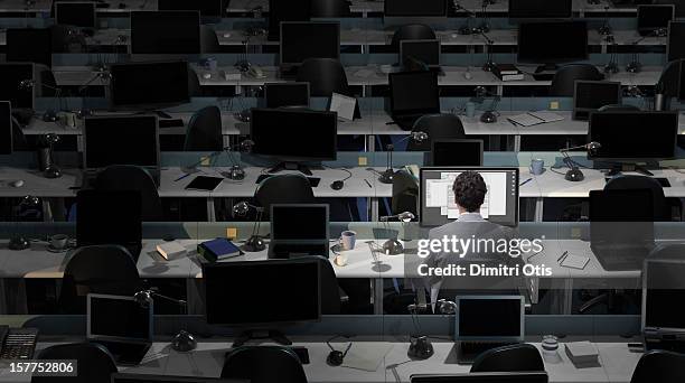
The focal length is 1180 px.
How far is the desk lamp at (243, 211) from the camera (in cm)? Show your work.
Edges: (247, 201), (249, 251)
Actual size: about 30.3 cm
Size in the image = sqrt((249 - 247)^2 + (251 - 201)^2) = 50 px
Distance from the camera = focal length * actual size / size in the image = 1180 * 30.3 / 50 = 715.1 cm
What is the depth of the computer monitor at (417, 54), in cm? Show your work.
Edges: (399, 53), (440, 53)
Actual size: about 37.5 cm
Size in the image = 440 - 399 = 41 px
Distance from the camera = focal length * actual size / size in the image = 1180 * 37.5 / 41 = 1079.3 cm
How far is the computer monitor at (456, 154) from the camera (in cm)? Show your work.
Edges: (429, 152), (483, 152)
Actual size: about 36.2 cm
Size in the image = 483 - 429 = 54 px
Distance from the camera = focal length * actual size / size in the image = 1180 * 36.2 / 54 = 791.0 cm
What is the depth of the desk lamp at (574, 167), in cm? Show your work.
Edges: (560, 149), (598, 149)
Actual size: about 26.4 cm
Size in the image = 598 - 560 = 38 px
Distance from the camera = focal length * actual size / size in the image = 1180 * 26.4 / 38 = 819.8 cm
